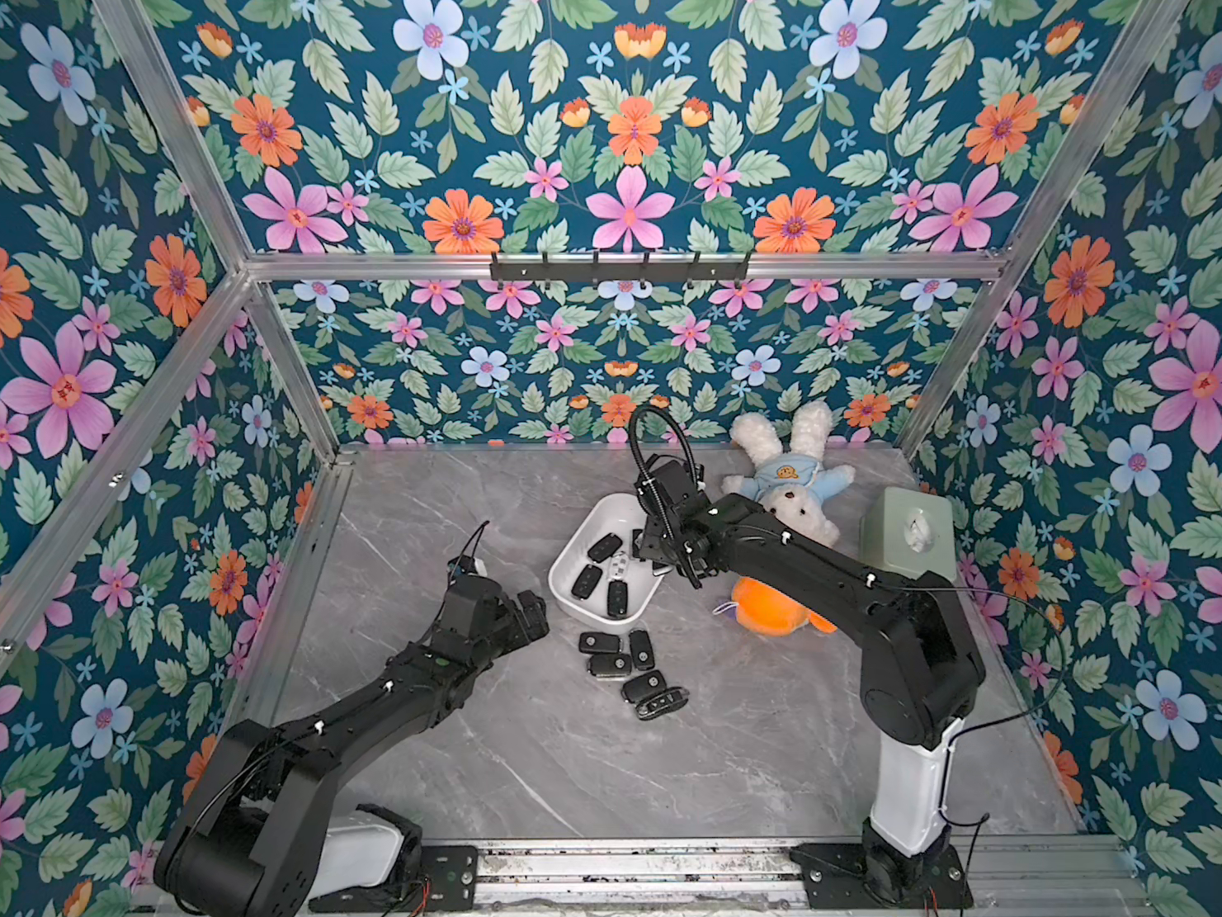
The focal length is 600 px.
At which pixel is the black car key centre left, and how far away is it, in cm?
(593, 641), 94.0 cm
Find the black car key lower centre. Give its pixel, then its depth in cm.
(651, 683), 90.4 cm
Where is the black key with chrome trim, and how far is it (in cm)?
(667, 700), 88.3 cm
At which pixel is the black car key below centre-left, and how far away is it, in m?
(601, 663), 0.924 m
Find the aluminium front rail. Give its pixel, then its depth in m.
(525, 877), 0.766 m
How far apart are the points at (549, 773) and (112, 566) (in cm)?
60.8
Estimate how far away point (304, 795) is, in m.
0.428
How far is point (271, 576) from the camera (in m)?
1.073
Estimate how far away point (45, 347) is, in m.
0.633
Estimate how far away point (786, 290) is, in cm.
100.6
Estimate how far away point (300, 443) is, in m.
1.181
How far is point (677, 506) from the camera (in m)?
0.721
